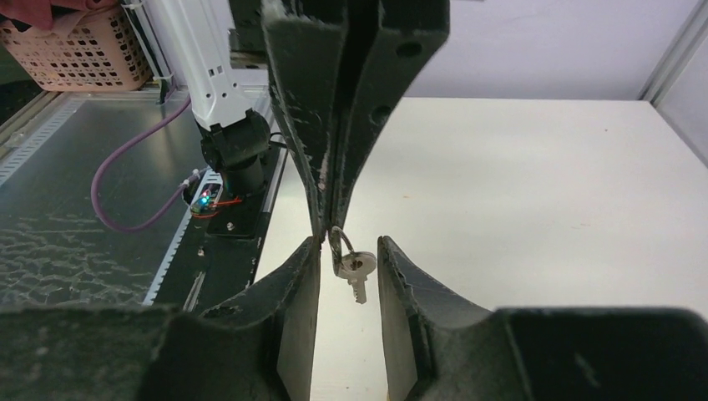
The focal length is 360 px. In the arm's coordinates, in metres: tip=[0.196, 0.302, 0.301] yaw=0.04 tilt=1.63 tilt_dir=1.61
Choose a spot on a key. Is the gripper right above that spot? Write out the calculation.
Key: pixel (357, 266)
Spot straight below the gripper: (348, 271)
Gap right in the picture ≈ 0.004 m
Gap up in the picture ≈ 0.003 m
Picture right, in the arm's axes = (cos(yaw), sin(yaw)) = (cos(0.04), sin(0.04)) = (0.999, 0.040)
Picture up, in the arm's axes = (-sin(yaw), cos(yaw)) = (-0.040, 0.999)
Move = gap right * picture right + gap up * picture up = 0.004 * (0.999, 0.040) + 0.003 * (-0.040, 0.999) = (0.004, 0.003) m
New position = tip + move = (0.196, 0.302) + (0.004, 0.003) = (0.200, 0.305) m
Length of the move = sqrt(0.004^2 + 0.003^2) = 0.005 m
Lined up (within 0.02 m)? 0.005 < 0.02, so yes
